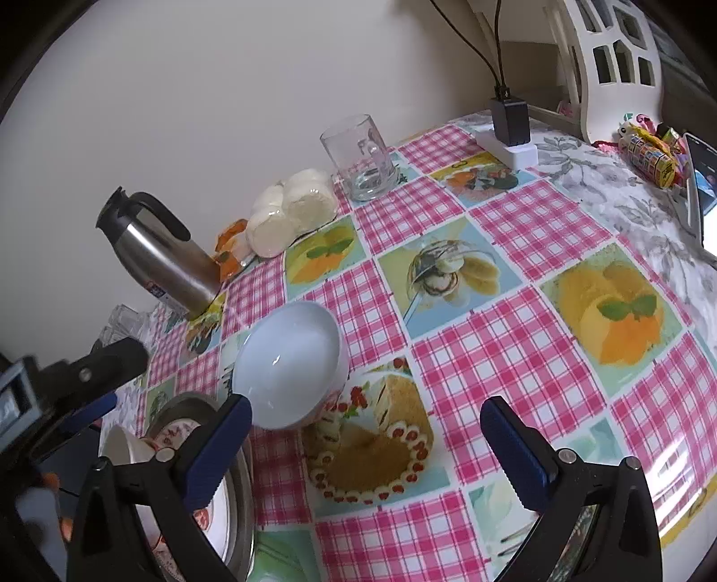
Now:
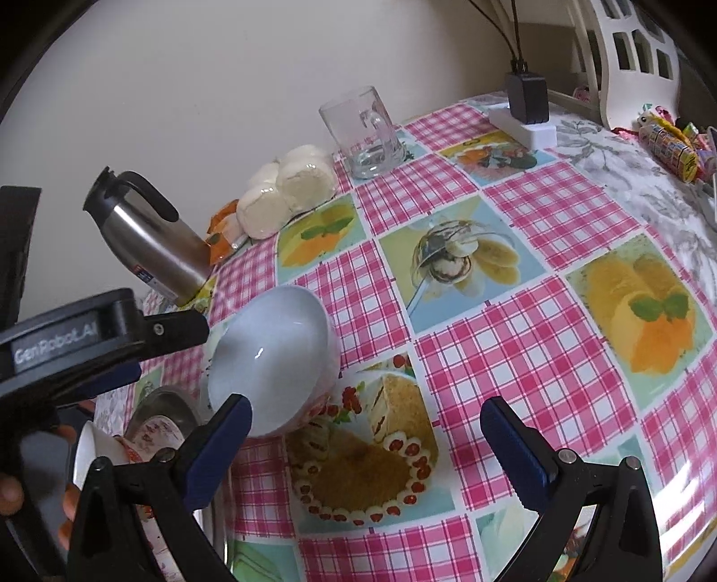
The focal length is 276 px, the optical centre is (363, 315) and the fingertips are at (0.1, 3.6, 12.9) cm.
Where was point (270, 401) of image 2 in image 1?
[287, 402]
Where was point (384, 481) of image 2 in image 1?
[388, 464]
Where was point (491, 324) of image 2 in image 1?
[475, 329]
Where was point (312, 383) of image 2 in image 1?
[324, 386]
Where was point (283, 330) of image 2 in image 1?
[298, 340]
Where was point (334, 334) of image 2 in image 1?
[344, 342]
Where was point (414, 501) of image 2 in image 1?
[415, 479]
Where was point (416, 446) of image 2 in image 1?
[414, 432]
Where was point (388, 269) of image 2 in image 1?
[386, 285]
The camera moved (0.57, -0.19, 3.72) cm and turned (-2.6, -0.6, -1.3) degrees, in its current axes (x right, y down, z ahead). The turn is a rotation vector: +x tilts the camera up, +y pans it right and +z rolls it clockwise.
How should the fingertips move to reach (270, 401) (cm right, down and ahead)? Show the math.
Same point in image 1: (287, 402)
Lens distortion: too large to triangulate
Depth: about 20.0 cm
Right of the camera: about -7.3 cm
Down from the camera: about 6.7 cm
Offset = (right, down, depth) - fingertips = (-7.3, 6.7, 20.0) - (0.1, 3.6, 12.9) = (-7.4, 3.1, 7.1) cm
Would closing now pinch that exact spot? no
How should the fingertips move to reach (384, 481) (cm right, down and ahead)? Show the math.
Same point in image 1: (388, 464)
Lens distortion: too large to triangulate
Depth: about 15.3 cm
Right of the camera: about 1.3 cm
Down from the camera: about 10.6 cm
Offset = (right, down, depth) - fingertips = (1.3, 10.6, 15.3) - (0.1, 3.6, 12.9) = (1.2, 7.0, 2.4) cm
Would closing now pinch that exact spot? no
